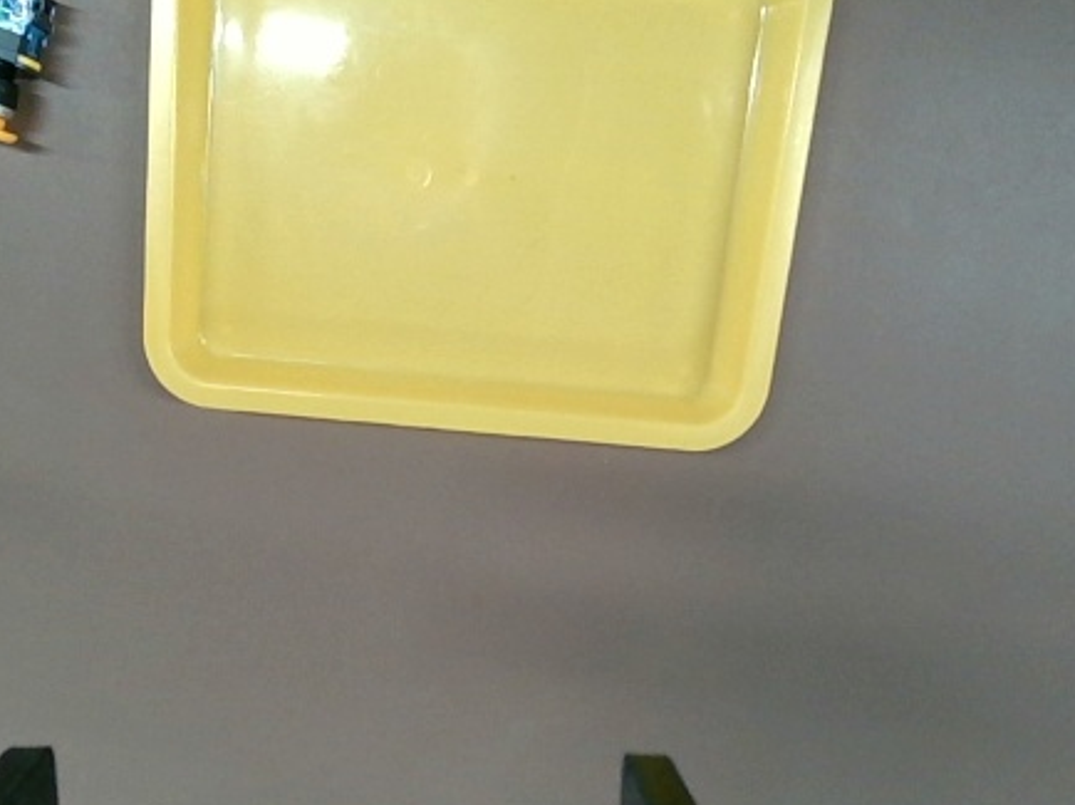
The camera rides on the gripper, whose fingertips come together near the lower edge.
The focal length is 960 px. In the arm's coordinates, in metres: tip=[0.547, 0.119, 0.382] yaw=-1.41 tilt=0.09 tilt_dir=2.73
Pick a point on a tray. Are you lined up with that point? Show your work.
Tray: at (481, 142)
Going straight down, the gripper lands at: (418, 407)
Error right in the picture ≈ 0.034 m
Error up in the picture ≈ 0.140 m
Picture right, in the arm's axes = (cos(yaw), sin(yaw)) = (cos(-1.41), sin(-1.41)) = (0.160, -0.987)
Picture up, in the arm's axes = (-sin(yaw), cos(yaw)) = (0.987, 0.160)
Move = error right · picture right + error up · picture up = 0.034 · (0.160, -0.987) + 0.140 · (0.987, 0.160) = (0.144, -0.011) m
Target = tip + move = (0.547, 0.119) + (0.144, -0.011) = (0.691, 0.108) m
Distance to move = √(0.144² + (-0.011)²) = 0.144 m
Lined up (within 0.02 m)? 0.144 ≥ 0.02, so no
